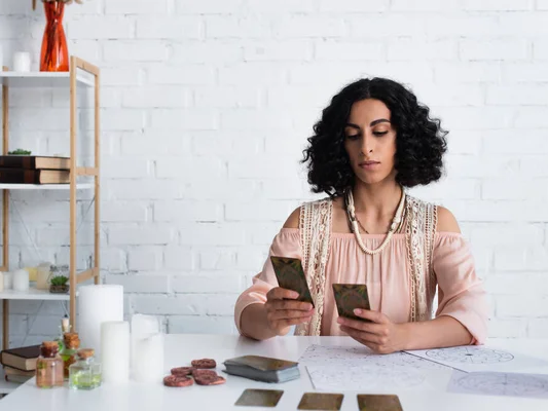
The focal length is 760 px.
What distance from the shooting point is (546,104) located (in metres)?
2.97

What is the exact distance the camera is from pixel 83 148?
309 centimetres

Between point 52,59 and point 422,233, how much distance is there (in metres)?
1.58

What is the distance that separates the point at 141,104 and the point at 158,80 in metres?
0.12

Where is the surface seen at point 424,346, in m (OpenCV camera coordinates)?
(0.36, 0.34, 1.83)

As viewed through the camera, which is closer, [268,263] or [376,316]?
[376,316]

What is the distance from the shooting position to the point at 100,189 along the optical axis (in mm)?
3086

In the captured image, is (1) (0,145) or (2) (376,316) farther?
(1) (0,145)

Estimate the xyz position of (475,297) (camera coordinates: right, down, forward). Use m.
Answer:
(0.53, 0.24, 2.01)

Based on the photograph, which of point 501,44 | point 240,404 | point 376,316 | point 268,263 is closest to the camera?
point 240,404

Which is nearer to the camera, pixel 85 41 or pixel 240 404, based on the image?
pixel 240 404

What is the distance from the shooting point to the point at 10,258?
313cm

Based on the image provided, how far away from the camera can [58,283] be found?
282 cm

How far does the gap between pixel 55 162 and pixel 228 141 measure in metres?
0.68

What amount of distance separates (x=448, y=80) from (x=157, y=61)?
3.81 feet

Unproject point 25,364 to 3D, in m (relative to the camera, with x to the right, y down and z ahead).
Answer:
(-0.88, 0.56, 2.70)

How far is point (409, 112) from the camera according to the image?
2.27 metres

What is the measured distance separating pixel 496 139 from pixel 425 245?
969mm

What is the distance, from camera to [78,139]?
309cm

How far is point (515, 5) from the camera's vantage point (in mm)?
2962

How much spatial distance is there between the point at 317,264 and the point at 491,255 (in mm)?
1054

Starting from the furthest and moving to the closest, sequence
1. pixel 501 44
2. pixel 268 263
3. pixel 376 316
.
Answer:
pixel 501 44
pixel 268 263
pixel 376 316

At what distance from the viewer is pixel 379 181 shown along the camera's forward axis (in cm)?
229
